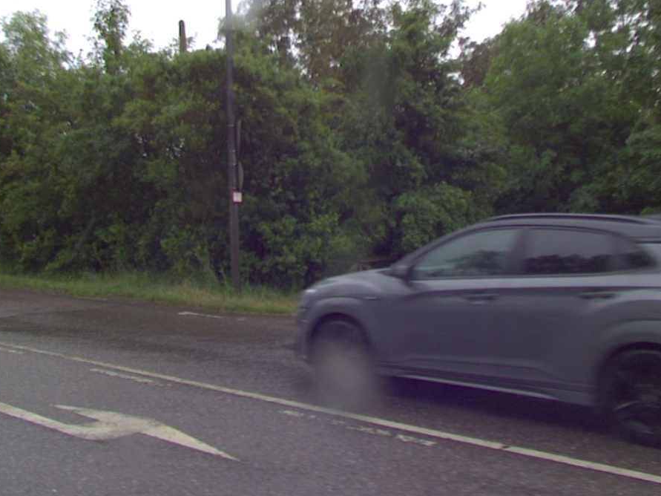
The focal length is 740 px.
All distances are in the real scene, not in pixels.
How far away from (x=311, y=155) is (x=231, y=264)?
2776mm

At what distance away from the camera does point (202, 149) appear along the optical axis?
1502cm

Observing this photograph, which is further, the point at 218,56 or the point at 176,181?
the point at 176,181

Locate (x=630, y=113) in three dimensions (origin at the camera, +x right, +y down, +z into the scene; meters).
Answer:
(10.41, -4.54, 25.83)

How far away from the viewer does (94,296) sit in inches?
601

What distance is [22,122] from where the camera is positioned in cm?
1968

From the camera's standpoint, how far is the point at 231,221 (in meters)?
14.4

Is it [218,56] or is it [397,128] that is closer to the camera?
[218,56]

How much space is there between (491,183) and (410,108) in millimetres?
2920

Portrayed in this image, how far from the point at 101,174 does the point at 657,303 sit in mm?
16218

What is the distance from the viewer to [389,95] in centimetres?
1877

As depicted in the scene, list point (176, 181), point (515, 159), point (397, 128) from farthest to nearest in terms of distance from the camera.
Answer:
point (515, 159), point (397, 128), point (176, 181)

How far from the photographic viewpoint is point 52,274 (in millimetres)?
19346

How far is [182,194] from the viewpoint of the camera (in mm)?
15382

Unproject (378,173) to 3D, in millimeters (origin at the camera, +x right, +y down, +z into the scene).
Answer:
(1266, -1935, 19658)

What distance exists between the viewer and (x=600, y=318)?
5.17m

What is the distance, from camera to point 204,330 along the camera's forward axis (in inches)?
593

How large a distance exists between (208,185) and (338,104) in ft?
19.6

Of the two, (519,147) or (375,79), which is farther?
(519,147)

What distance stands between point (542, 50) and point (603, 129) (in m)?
3.95

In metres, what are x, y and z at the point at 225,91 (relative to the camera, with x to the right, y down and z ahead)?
(-2.06, -2.97, 14.30)

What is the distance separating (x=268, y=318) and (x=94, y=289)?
5878mm

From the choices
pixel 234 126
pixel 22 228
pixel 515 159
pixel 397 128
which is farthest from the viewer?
pixel 515 159
